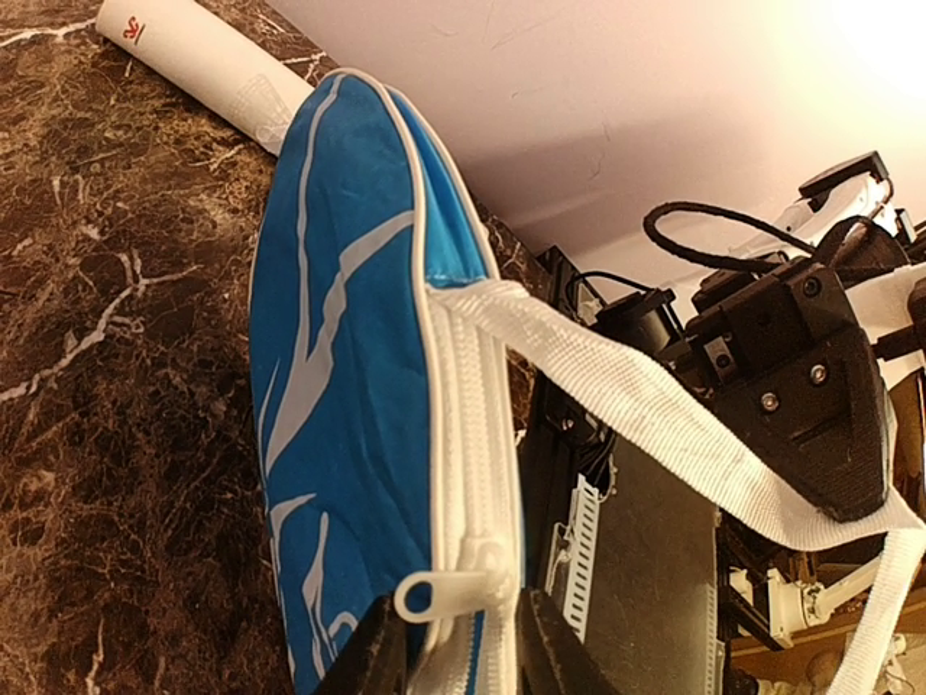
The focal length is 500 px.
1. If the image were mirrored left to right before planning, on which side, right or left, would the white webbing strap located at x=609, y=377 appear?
Left.
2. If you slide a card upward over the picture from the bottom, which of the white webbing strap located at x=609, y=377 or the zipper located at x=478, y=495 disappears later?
The white webbing strap.
